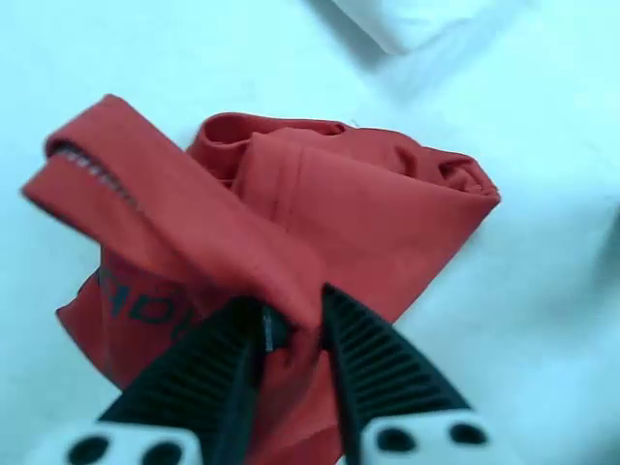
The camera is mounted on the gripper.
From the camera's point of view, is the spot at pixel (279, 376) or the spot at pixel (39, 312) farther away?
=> the spot at pixel (39, 312)
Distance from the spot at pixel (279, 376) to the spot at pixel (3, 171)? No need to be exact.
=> 18 centimetres
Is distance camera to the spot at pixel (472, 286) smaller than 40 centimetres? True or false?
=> true
